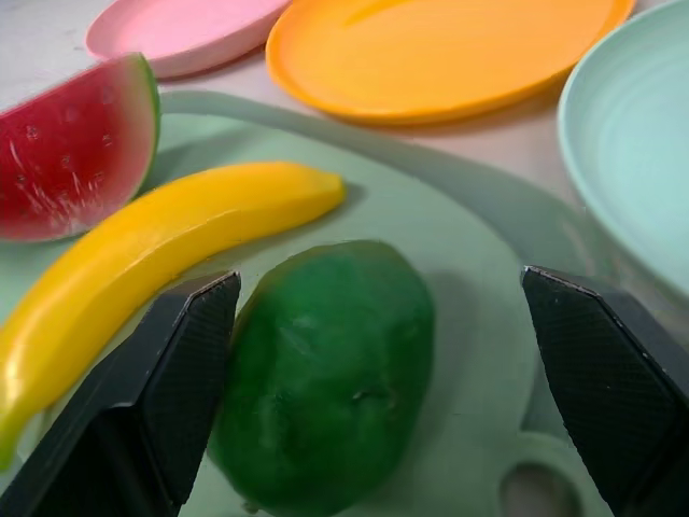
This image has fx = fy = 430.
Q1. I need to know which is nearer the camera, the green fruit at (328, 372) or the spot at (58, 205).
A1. the green fruit at (328, 372)

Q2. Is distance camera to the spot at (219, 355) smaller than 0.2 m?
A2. yes

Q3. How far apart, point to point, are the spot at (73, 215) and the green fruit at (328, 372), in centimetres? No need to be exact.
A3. 18 cm

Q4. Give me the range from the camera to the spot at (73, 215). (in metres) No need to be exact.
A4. 0.20 m

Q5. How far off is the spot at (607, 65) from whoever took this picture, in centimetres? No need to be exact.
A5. 16 cm

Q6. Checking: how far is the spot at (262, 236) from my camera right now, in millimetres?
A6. 174 mm

